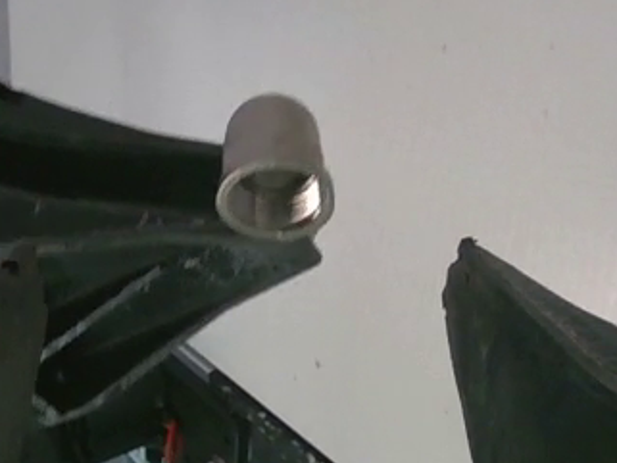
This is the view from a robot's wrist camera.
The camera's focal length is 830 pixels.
When you look at this photo, can you tell me which of the two, the spot at pixel (198, 93) or the spot at pixel (191, 258), is positioned farther away from the camera that took it?
Answer: The more distant is the spot at pixel (198, 93).
camera distance: the spot at pixel (468, 70) less than the spot at pixel (191, 354)?
Answer: Yep.
Say which is nearer to the lens: the spot at pixel (337, 100) or the spot at pixel (248, 383).
Answer: The spot at pixel (337, 100) is closer to the camera.
